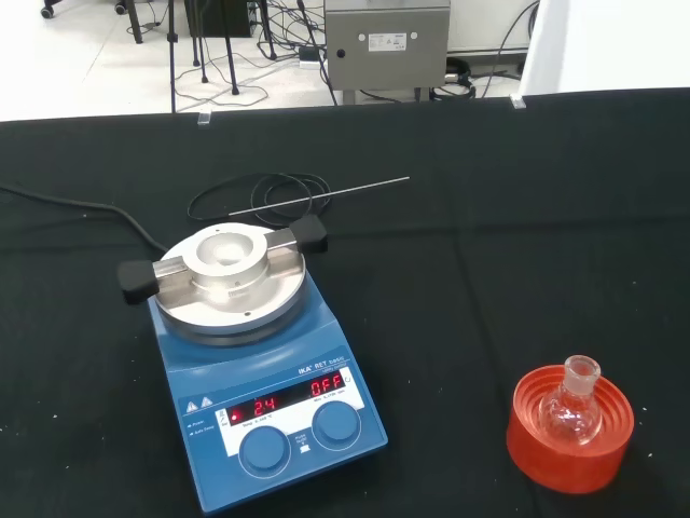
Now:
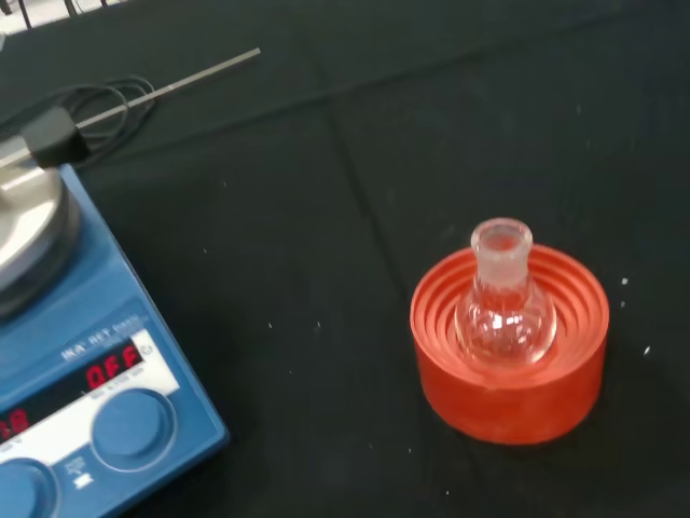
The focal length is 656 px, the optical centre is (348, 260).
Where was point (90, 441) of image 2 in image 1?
[311, 426]
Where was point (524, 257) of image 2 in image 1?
[593, 381]
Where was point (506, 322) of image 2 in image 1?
[571, 416]
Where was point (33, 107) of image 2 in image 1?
[240, 180]
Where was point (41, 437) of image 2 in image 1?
[283, 417]
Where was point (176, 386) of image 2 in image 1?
[362, 406]
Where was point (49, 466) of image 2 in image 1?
[286, 435]
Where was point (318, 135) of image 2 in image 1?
[448, 255]
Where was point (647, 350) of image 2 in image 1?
[650, 455]
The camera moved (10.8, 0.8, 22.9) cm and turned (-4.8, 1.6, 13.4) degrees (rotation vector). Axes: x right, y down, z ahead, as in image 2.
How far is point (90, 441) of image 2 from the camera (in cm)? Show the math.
Match in image 1: (311, 426)
Lens distortion: small
Without the rotation = (311, 426) rotated by (4.8, -1.6, -13.4) degrees = (326, 375)
Disparity in x = 326 - 90 = 236 px
Pixels from centre = 326 - 348 = -22 px
Depth = (focal length * move right - pixels from centre * move ahead) / disparity = (656 * 10.8 - (-22) * 22.9) / 236 = (7084.8 - (-503.8)) / 236 = 7588.6 / 236 = 32.2 cm
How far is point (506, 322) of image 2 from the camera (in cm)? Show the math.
Match in image 1: (571, 416)
Lens distortion: small
Without the rotation = (571, 416) rotated by (4.8, -1.6, -13.4) degrees = (571, 306)
Disparity in x = 571 - 506 = 65 px
Pixels from centre = 571 - 348 = 223 px
Depth = (focal length * move right - pixels from centre * move ahead) / disparity = (656 * 10.8 - 223 * 22.9) / 65 = (7084.8 - 5106.7) / 65 = 1978.1 / 65 = 30.4 cm
